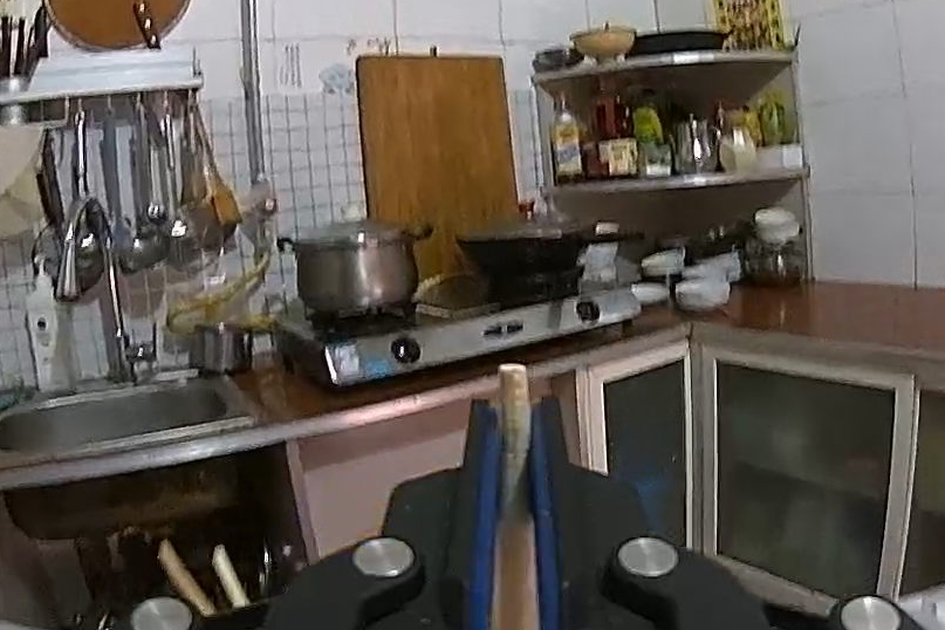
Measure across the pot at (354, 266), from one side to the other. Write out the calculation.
True size: about 23.2 cm
Opposite edges: (298, 277), (414, 258)
Size in the image = sqrt((414 - 298)^2 + (277 - 258)^2) = 118 px
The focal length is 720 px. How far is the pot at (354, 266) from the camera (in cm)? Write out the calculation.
Depth = focal length * true size / size in the image = 720 * 23.2 / 118 = 141.6 cm
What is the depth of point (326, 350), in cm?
119.3
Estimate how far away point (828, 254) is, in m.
1.862
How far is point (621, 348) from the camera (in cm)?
145.2
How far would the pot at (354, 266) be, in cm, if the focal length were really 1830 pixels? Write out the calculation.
Depth = focal length * true size / size in the image = 1830 * 23.2 / 118 = 359.8 cm
